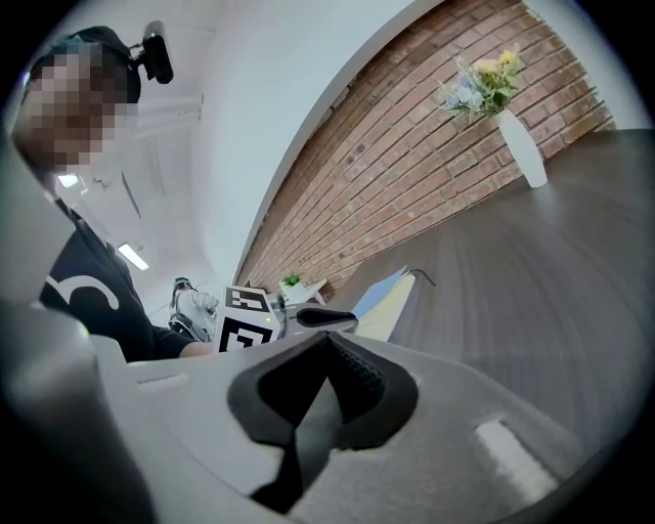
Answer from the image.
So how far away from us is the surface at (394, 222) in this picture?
25.3 inches
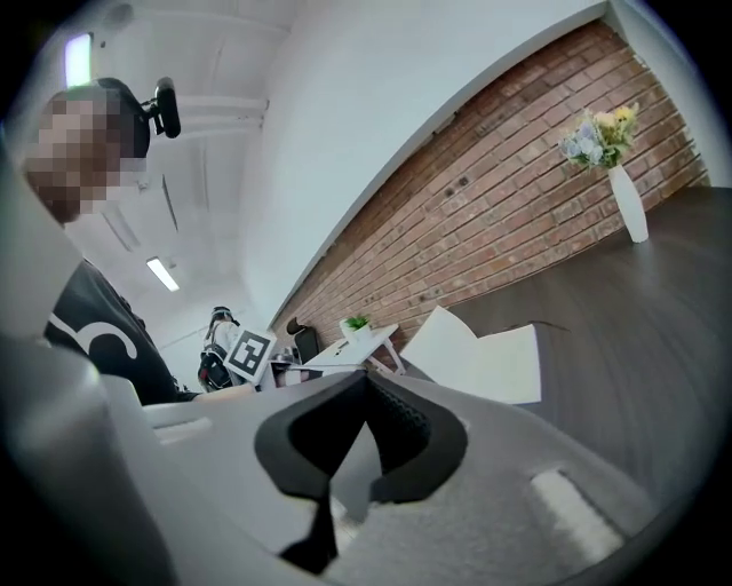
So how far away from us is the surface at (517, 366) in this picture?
9.7 inches
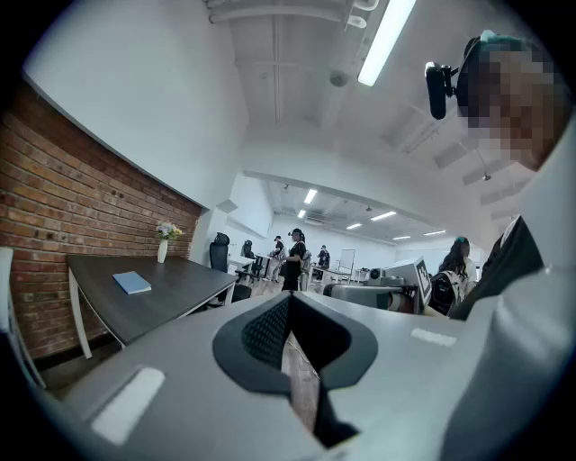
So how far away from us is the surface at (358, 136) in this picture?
80.0 inches
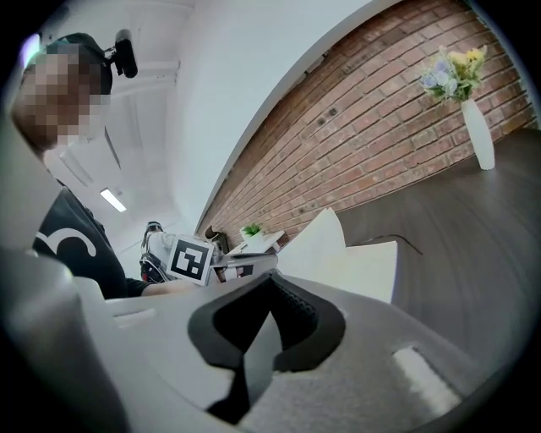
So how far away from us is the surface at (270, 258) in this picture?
9.2 inches
